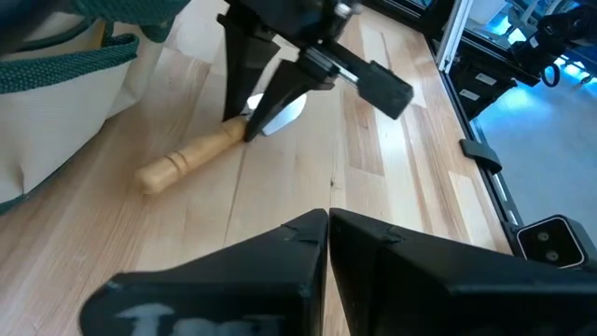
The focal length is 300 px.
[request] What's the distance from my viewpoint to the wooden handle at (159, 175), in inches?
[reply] 7.2 in.
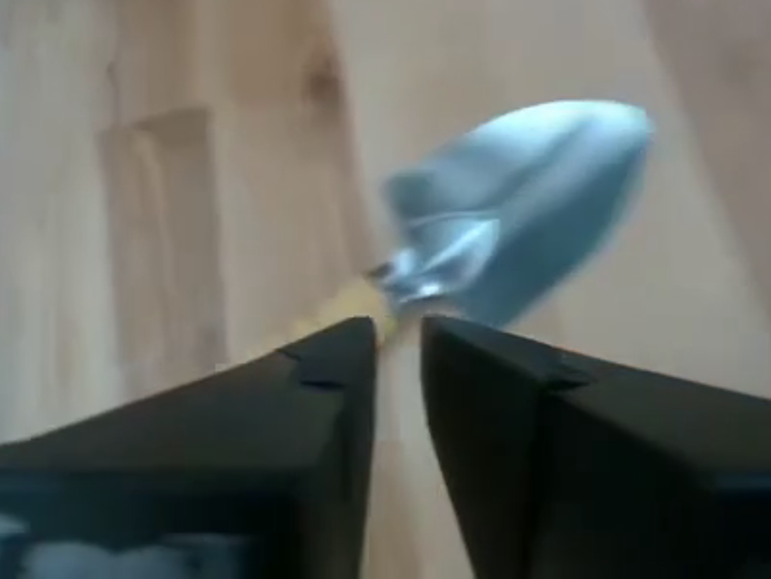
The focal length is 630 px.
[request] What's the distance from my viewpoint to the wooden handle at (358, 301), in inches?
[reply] 6.5 in.
